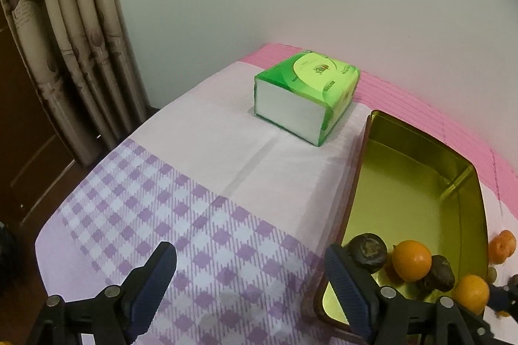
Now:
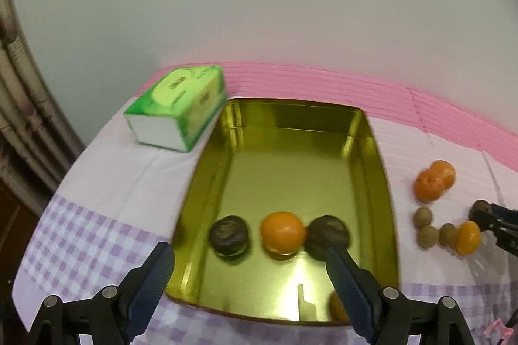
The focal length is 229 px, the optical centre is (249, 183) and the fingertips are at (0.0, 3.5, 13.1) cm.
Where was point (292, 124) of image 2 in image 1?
[416, 155]
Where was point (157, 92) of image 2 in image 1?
[299, 70]
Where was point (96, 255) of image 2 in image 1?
[187, 234]
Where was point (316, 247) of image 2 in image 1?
[428, 281]
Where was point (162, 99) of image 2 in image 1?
[309, 80]
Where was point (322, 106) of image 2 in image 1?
[448, 150]
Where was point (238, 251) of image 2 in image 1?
[376, 271]
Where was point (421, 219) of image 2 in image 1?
[489, 277]
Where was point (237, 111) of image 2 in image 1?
[374, 124]
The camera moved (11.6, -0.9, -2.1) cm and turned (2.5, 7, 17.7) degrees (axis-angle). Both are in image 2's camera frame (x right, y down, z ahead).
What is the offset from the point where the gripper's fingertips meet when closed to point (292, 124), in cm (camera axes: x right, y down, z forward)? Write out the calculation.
Match in image 1: (416, 155)
Lens distortion: too large to triangulate
Estimated depth ≈ 30.1 cm
Right of the camera ≈ 5.9 cm
Down from the camera ≈ -8.0 cm
From the fingertips = (right, down, depth) − fingertips = (5.9, -8.0, 30.1) − (0.0, 3.5, 13.1) = (5.9, -11.5, 17.0) cm
Between the fingers? no
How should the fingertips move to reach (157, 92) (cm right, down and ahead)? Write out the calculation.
Match in image 1: (299, 70)
Lens distortion: too large to triangulate
Estimated depth ≈ 28.4 cm
Right of the camera ≈ -12.8 cm
Down from the camera ≈ -12.8 cm
From the fingertips = (right, down, depth) − fingertips = (-12.8, -12.8, 28.4) − (0.0, 3.5, 13.1) = (-12.8, -16.3, 15.3) cm
Between the fingers? no
